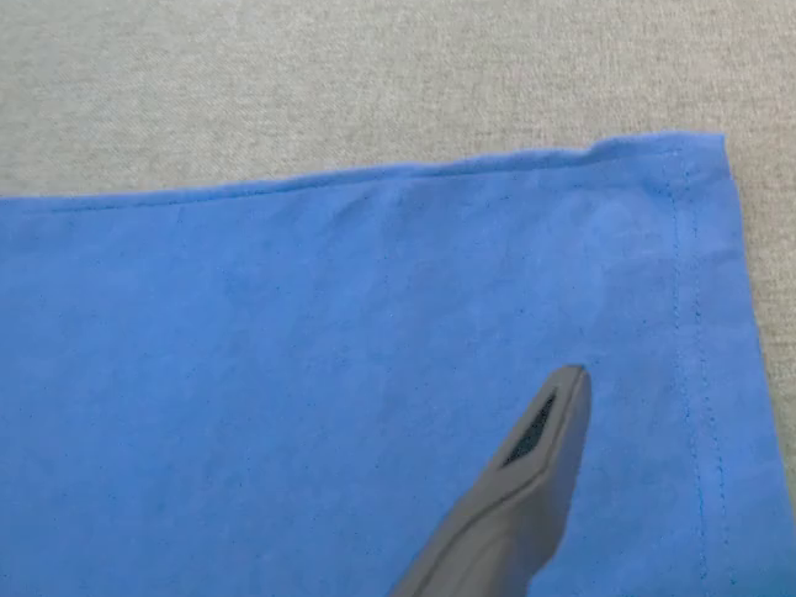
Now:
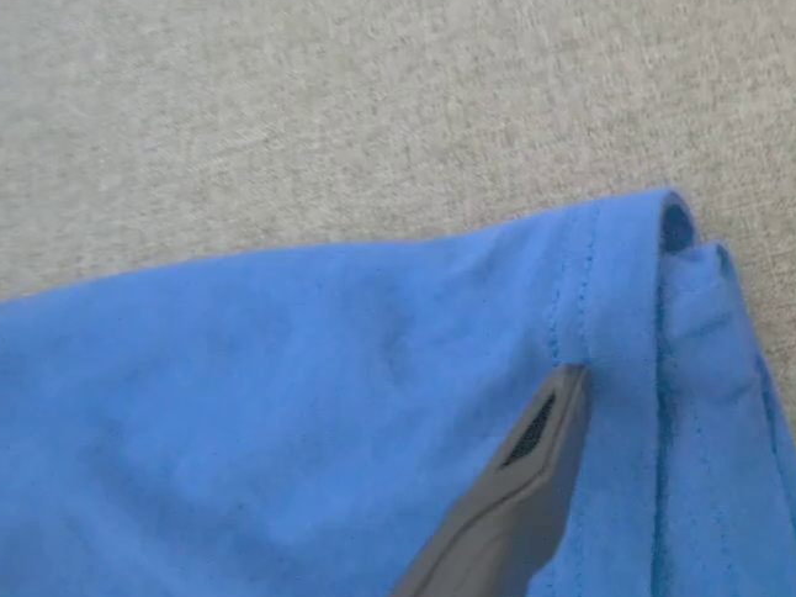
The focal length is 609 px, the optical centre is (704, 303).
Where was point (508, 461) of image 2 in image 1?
on the gripper
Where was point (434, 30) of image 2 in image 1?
hidden
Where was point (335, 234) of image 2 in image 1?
out of view
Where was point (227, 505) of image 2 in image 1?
out of view
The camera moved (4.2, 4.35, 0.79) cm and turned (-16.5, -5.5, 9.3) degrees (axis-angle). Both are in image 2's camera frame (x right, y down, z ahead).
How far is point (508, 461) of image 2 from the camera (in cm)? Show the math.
Same point in image 1: it moves with the camera, so can't triangulate
Estimated depth ~ 8.2 cm
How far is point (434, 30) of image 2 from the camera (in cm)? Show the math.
Same point in image 1: hidden, so can't triangulate
Estimated depth ~ 13.1 cm
